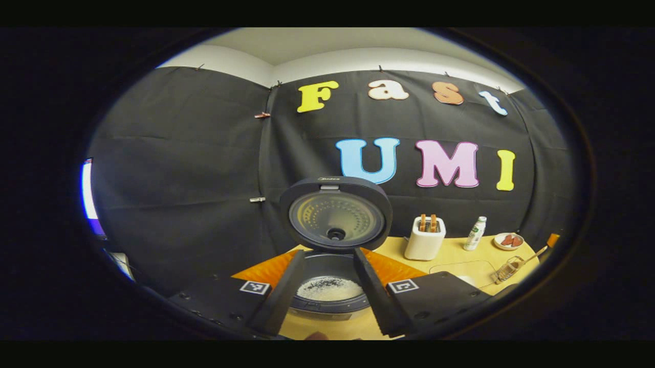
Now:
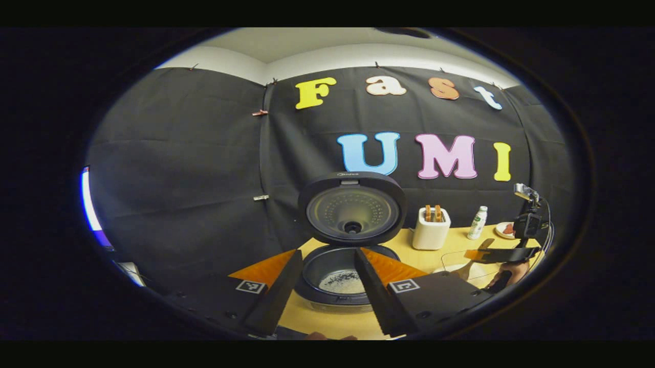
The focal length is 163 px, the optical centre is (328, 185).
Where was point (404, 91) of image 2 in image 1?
[406, 95]
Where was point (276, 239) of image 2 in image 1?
[269, 242]
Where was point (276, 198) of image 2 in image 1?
[272, 200]
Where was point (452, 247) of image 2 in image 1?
[446, 258]
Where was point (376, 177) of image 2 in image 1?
[358, 183]
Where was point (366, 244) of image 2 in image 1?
[350, 252]
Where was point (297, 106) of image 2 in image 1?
[298, 109]
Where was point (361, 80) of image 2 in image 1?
[364, 84]
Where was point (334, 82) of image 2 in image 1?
[337, 85]
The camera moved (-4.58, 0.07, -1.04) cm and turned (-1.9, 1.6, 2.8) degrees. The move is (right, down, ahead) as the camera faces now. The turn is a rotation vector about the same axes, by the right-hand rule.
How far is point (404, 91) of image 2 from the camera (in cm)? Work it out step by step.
In image 1: (406, 95)
Lens distortion: too large to triangulate
Depth: about 69.1 cm
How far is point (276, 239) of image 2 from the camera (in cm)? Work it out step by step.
In image 1: (269, 242)
Lens distortion: too large to triangulate
Depth: about 112.5 cm
